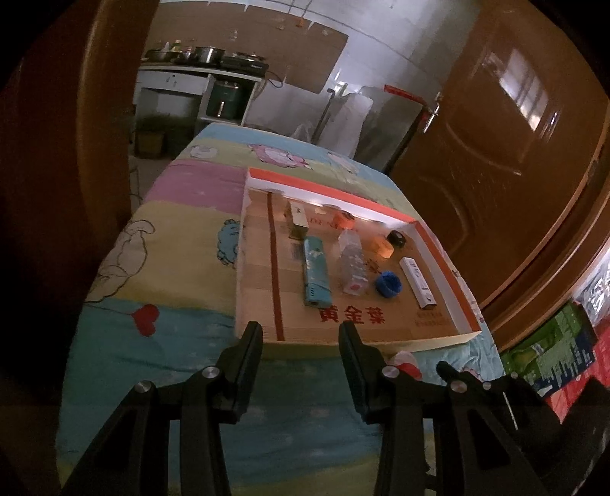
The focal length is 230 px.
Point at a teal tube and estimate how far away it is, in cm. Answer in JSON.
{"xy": [315, 273], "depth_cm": 21.8}
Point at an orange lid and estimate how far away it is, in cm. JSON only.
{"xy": [342, 220], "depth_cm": 31.3}
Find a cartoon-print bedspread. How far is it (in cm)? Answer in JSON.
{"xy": [160, 343], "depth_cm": 13.3}
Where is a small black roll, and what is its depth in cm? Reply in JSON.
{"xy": [397, 239], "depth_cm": 33.9}
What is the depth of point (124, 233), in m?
0.173
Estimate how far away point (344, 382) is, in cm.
16.8
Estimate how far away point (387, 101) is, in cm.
131.3
